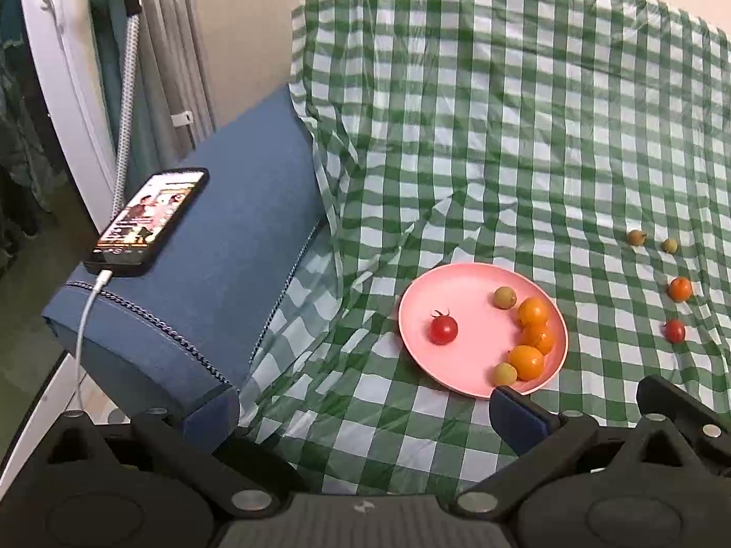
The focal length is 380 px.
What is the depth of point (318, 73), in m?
0.578
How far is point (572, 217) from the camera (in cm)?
58.0
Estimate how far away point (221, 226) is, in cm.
34.8
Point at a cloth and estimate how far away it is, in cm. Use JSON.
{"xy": [532, 132], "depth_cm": 60.6}
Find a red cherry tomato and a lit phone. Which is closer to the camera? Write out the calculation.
Red cherry tomato: at (442, 329), depth ≈ 40.5 cm
Lit phone: at (151, 216), depth ≈ 31.6 cm
Compare the depths: 31.6 < 40.5
Closer: lit phone
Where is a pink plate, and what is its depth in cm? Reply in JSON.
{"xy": [459, 291], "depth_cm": 46.8}
